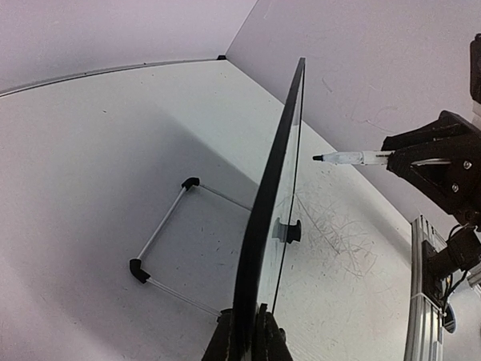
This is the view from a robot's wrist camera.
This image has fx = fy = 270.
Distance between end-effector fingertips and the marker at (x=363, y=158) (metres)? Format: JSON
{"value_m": 0.135}

